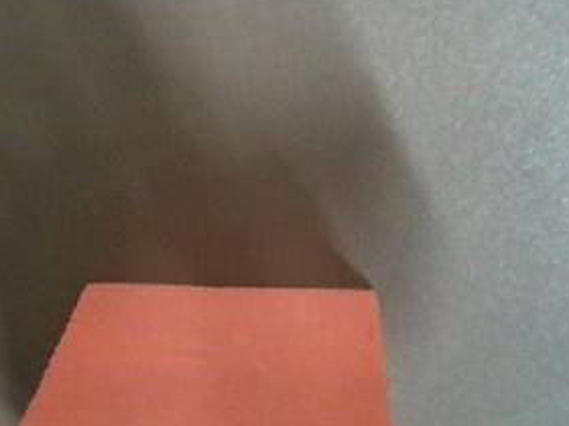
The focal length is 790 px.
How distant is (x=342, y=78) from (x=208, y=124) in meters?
0.026

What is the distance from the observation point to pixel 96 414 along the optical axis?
0.126m

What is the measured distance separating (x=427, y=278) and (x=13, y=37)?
0.309ft

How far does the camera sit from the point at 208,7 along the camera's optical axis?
14.0 centimetres

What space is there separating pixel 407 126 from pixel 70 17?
65 mm

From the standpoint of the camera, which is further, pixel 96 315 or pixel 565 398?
pixel 565 398

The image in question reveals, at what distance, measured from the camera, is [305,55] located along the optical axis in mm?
144

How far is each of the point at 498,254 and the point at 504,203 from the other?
0.011 meters

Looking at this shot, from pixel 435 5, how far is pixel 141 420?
0.284 feet

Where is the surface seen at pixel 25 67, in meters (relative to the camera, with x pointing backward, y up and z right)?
(-0.145, 0.028, -0.049)

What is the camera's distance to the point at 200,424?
126 mm

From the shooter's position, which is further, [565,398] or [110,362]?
[565,398]

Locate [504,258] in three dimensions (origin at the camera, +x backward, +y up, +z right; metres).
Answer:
(-0.161, -0.009, 0.043)

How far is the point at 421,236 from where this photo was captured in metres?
0.160

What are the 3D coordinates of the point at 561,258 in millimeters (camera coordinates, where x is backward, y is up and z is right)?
(-161, -9, 54)

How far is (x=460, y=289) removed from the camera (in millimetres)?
164

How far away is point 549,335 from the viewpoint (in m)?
0.169

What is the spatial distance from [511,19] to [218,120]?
55 mm

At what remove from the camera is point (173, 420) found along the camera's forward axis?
4.98 inches

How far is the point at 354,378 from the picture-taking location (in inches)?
5.45

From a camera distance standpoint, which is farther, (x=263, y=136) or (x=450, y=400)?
(x=450, y=400)
